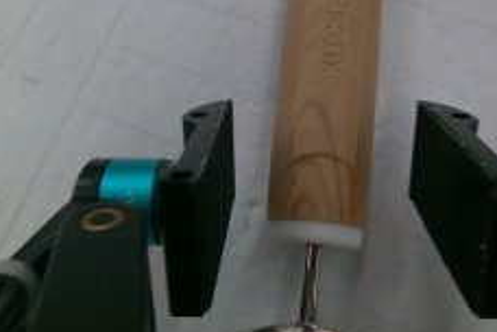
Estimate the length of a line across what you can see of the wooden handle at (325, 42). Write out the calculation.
Real size ≈ 2.2 cm
Edges: (284, 39), (377, 47)
Apparent size = √((377 - 284)² + (47 - 39)²) = 93 px
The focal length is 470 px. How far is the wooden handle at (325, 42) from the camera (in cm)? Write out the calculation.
Distance from the camera = focal length × real size / apparent size = 470 × 2.2 / 93 = 11.1 cm
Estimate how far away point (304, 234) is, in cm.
9.5
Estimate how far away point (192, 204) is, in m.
0.072
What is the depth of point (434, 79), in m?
0.124
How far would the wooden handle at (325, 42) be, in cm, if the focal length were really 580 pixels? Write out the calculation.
Distance from the camera = focal length × real size / apparent size = 580 × 2.2 / 93 = 13.7 cm
